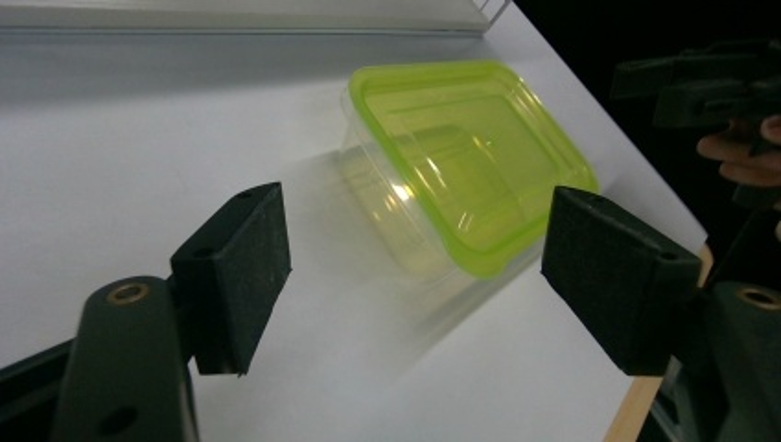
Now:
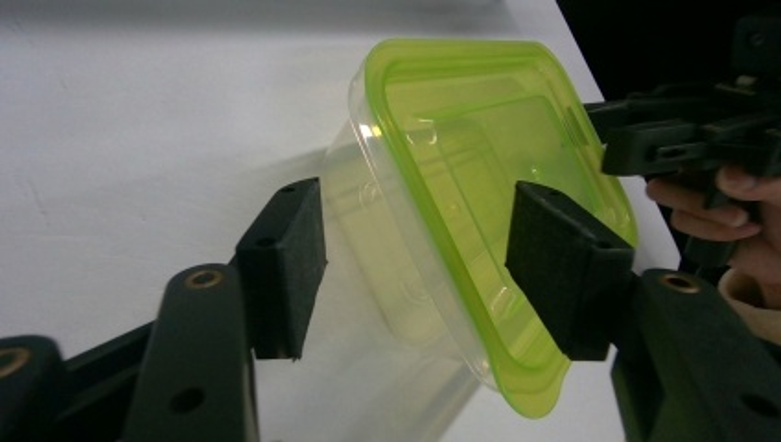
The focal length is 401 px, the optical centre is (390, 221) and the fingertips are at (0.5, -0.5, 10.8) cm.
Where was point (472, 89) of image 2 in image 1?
[440, 95]
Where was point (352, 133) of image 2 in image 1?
[353, 135]
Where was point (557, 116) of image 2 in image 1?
[517, 110]
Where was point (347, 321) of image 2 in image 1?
[363, 256]
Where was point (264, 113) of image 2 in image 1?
[297, 130]
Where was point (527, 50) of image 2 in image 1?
[482, 66]
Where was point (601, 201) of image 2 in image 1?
[565, 167]
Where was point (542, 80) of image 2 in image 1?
[501, 86]
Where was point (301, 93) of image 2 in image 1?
[321, 116]
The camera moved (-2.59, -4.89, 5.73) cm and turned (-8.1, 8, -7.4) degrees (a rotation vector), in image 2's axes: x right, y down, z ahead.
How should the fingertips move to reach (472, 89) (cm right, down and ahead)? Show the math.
In image 1: (440, 95)
Lens distortion: small
With the camera's turn undone = (440, 95) rotated by (8.1, -8, 7.4) degrees = (405, 36)
Parallax in x = 405 − 472 = -67 px
Pixels from centre = 405 − 390 = 15 px
Depth = (focal length × move right − pixels from centre × move ahead) / parallax = (401 × (-2.59) − 15 × 5.73) / (-67) = (-1038.59 − 85.95) / (-67) = -1124.54 / (-67) = 16.8 cm
Right of the camera = (x − centre x) × depth / focal length = (472 − 390) × 16.8 / 401 = 3.4 cm
Down from the camera = (y − centre y) × depth / focal length = (89 − 221) × 16.8 / 401 = -5.5 cm
Offset = (right, down, depth) − fingertips = (3.4, -5.5, 16.8) − (0.5, -0.5, 10.8) = (2.9, -5.0, 6.0) cm
Is that point where the fingertips would close? no
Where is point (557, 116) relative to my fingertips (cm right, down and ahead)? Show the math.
In image 1: (517, 110)
Lens distortion: small
With the camera's turn undone = (517, 110) rotated by (8.1, -8, 7.4) degrees = (479, 66)
Parallax in x = 479 − 557 = -78 px
Pixels from centre = 479 − 390 = 89 px
Depth = (focal length × move right − pixels from centre × move ahead) / parallax = (401 × (-2.59) − 89 × 5.73) / (-78) = (-1038.59 − 509.97) / (-78) = -1548.56 / (-78) = 19.9 cm
Right of the camera = (x − centre x) × depth / focal length = (557 − 390) × 19.9 / 401 = 8.3 cm
Down from the camera = (y − centre y) × depth / focal length = (116 − 221) × 19.9 / 401 = -5.2 cm
Offset = (right, down, depth) − fingertips = (8.3, -5.2, 19.9) − (0.5, -0.5, 10.8) = (7.8, -4.7, 9.1) cm
Is that point where the fingertips would close? no
